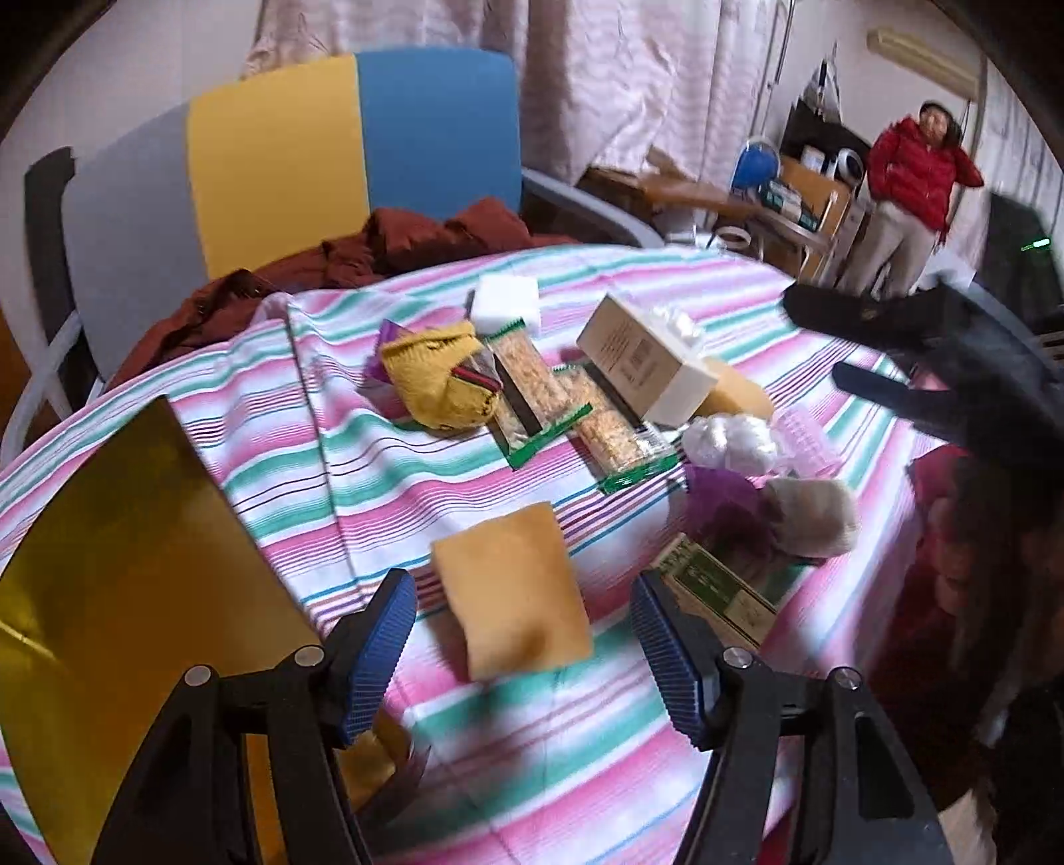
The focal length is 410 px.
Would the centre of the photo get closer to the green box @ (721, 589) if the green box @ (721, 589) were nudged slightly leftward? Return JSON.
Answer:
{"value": "yes"}
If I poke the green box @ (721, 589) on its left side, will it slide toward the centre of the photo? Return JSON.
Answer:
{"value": "no"}
